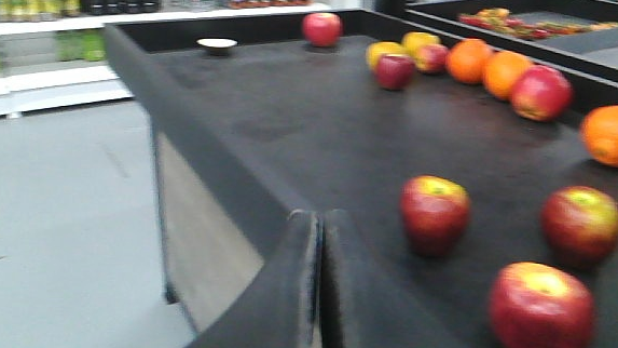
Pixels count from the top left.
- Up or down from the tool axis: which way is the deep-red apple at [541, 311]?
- down
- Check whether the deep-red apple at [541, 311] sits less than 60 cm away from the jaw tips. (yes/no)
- yes
